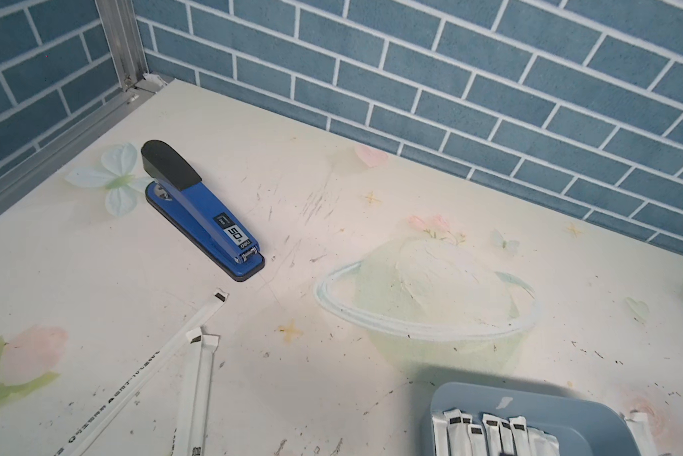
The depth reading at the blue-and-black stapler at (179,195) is thirteen inches.
